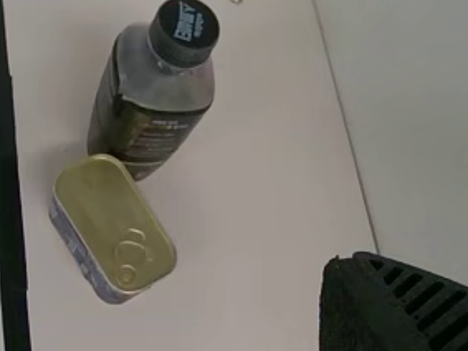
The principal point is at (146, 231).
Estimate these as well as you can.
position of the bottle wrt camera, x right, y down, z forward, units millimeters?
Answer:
(7, -92, 402)
